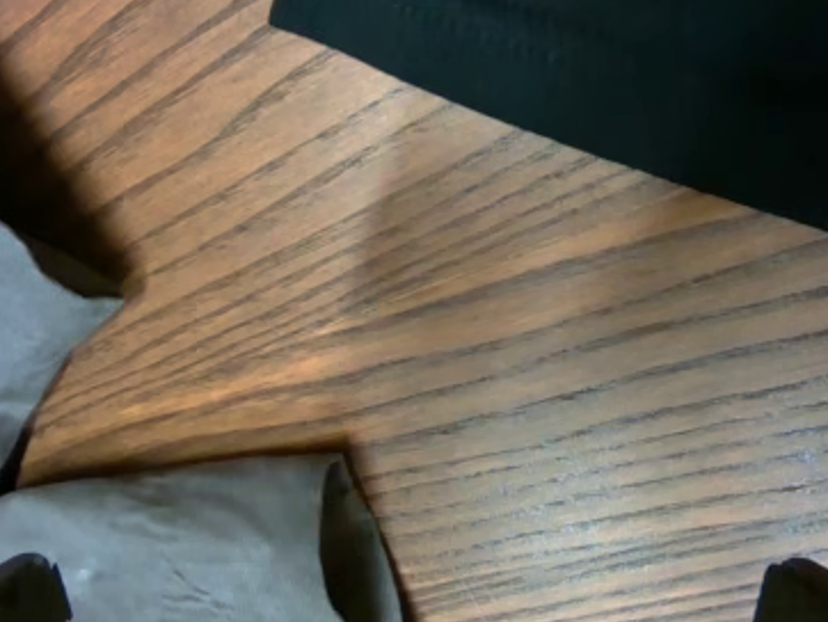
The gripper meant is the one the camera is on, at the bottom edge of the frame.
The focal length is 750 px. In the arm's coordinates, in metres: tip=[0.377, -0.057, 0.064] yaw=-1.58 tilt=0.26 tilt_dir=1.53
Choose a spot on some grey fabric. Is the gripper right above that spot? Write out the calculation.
Grey fabric: pixel (204, 554)
Where the gripper would land: (498, 355)
Error right in the picture ≈ -0.074 m
Error up in the picture ≈ -0.066 m
Picture right, in the arm's axes = (cos(yaw), sin(yaw)) = (cos(-1.58), sin(-1.58)) = (-0.009, -1.000)
Picture up, in the arm's axes = (-sin(yaw), cos(yaw)) = (1.000, -0.009)
Move = error right × picture right + error up × picture up = -0.074 × (-0.009, -1.000) + (-0.066) × (1.000, -0.009) = (-0.065, 0.075) m
New position = tip + move = (0.377, -0.057) + (-0.065, 0.075) = (0.312, 0.018) m
Length of the move = √((-0.065)² + 0.075²) = 0.099 m
Lined up (within 0.02 m)? 0.099 ≥ 0.02, so no
